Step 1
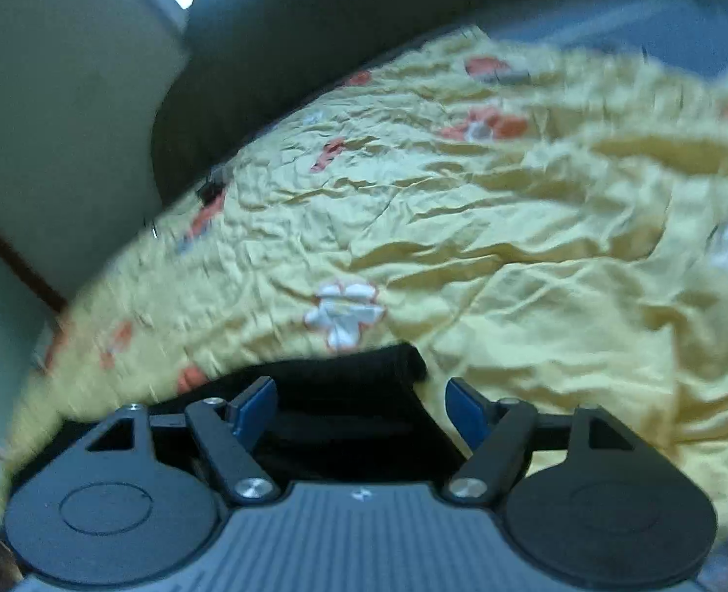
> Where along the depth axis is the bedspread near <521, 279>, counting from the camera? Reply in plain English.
Maybe 19.8 cm.
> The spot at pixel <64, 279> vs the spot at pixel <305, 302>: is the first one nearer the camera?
No
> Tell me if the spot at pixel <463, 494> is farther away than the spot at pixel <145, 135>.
No
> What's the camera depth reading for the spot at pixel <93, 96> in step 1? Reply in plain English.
I'd say 87.1 cm.
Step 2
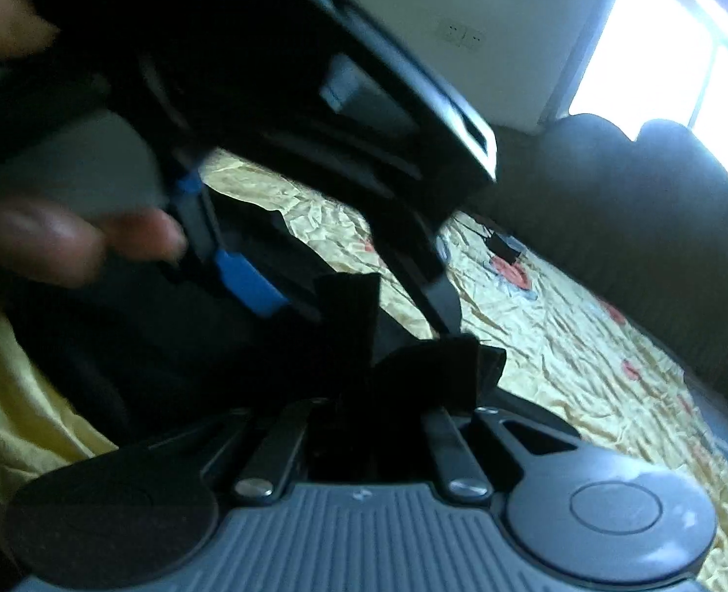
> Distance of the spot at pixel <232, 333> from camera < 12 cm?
No
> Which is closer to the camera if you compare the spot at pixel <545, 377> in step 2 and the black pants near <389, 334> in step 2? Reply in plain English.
The black pants near <389, 334> in step 2.
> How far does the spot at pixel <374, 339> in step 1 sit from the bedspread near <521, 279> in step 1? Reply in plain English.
Close to 9.7 cm.
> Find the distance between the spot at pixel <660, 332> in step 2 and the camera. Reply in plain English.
115.7 cm.
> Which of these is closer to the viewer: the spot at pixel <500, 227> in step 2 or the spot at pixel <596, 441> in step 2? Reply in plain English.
The closer one is the spot at pixel <596, 441> in step 2.
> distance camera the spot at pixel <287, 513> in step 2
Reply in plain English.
Around 4.9 cm.
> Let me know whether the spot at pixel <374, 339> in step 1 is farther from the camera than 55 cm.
No
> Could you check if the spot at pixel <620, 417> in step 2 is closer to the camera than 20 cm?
No
